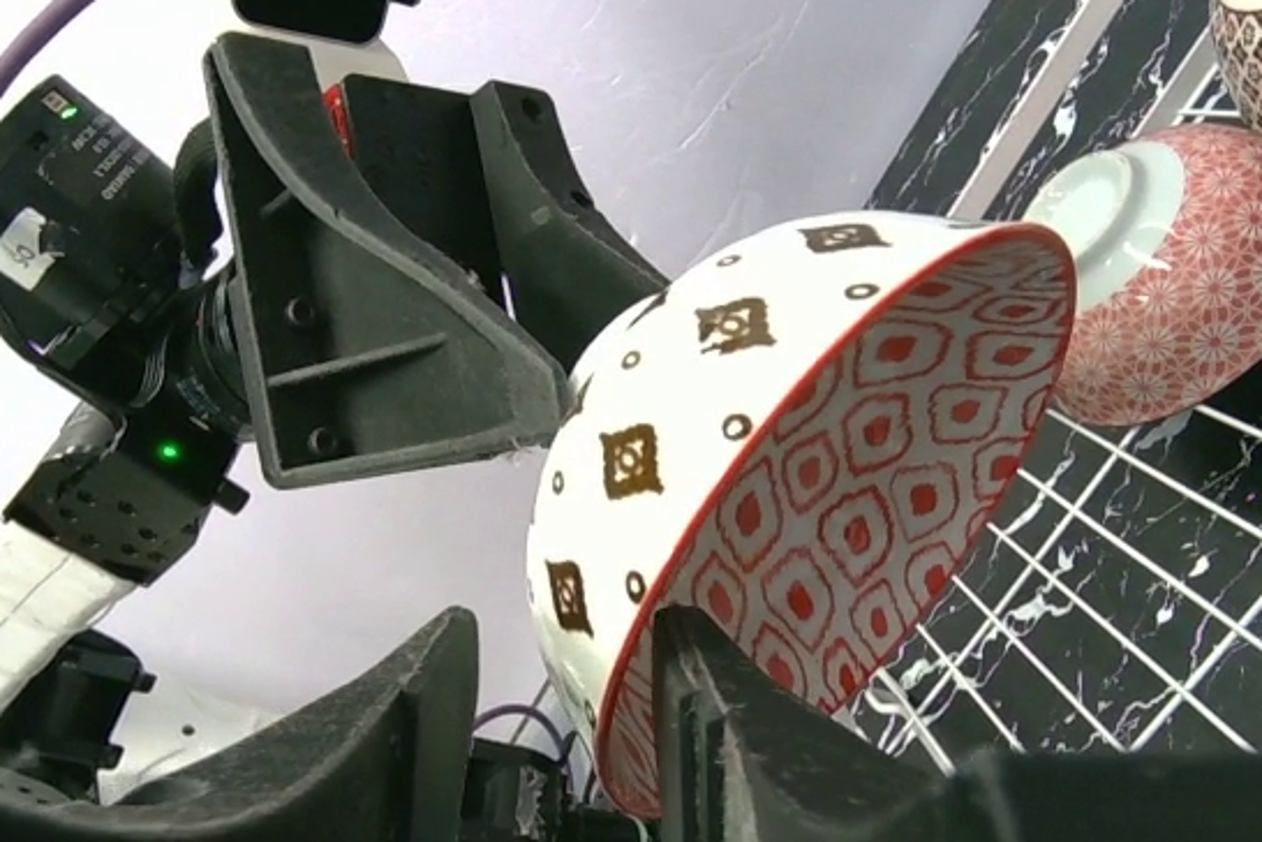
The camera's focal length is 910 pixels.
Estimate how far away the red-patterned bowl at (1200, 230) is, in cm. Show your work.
Actual size ≈ 9.3 cm
Opposite edges: (1171, 130), (1214, 393)
Size in pixels = sqrt((1214 - 1171)^2 + (393 - 130)^2) = 266 px
Distance from the camera = focal length * actual size / size in pixels = 910 * 9.3 / 266 = 31.8 cm
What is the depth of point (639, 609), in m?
0.12
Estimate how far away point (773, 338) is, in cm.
11.4
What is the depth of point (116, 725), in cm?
51.6
